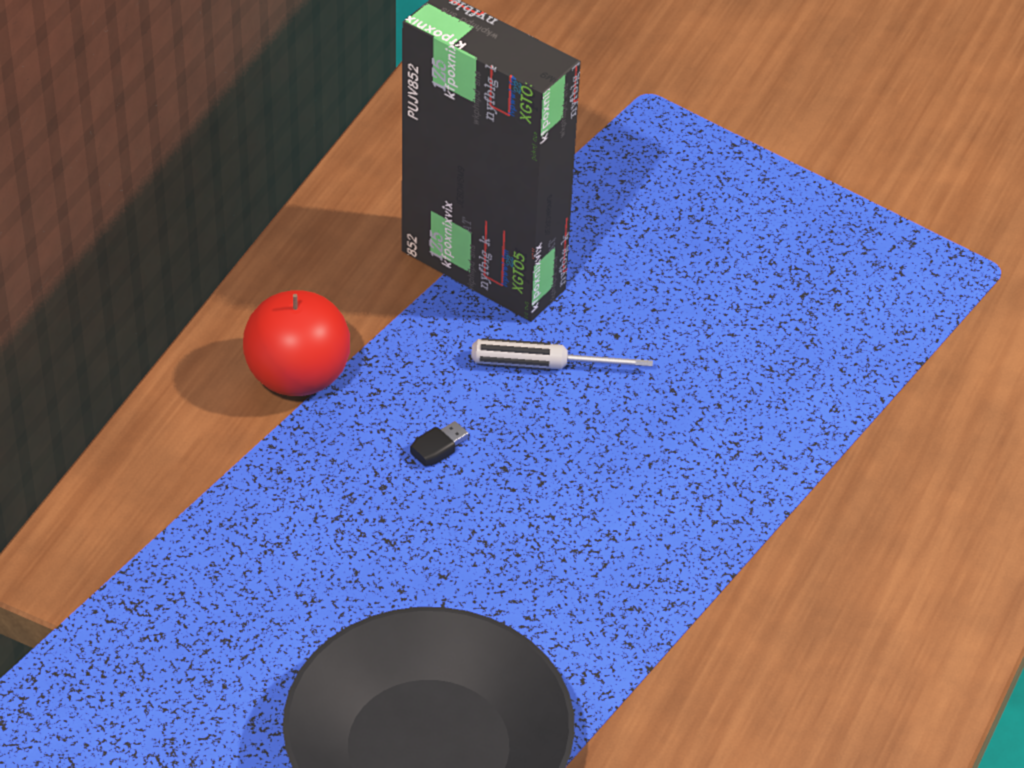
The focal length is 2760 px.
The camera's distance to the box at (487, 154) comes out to 5 feet.
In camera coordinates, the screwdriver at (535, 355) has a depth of 5 feet.
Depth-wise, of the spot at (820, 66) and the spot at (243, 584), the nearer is the spot at (243, 584).
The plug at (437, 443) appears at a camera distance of 5 feet.
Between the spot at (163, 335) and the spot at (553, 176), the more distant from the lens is the spot at (163, 335).
